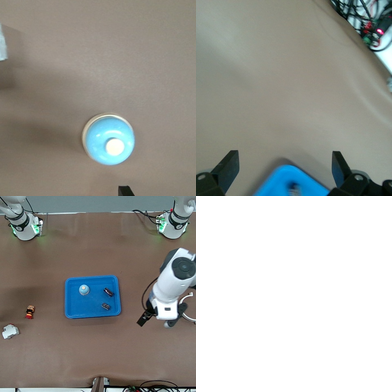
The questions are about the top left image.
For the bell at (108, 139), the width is 2.4 in.
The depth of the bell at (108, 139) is 9.6 in.
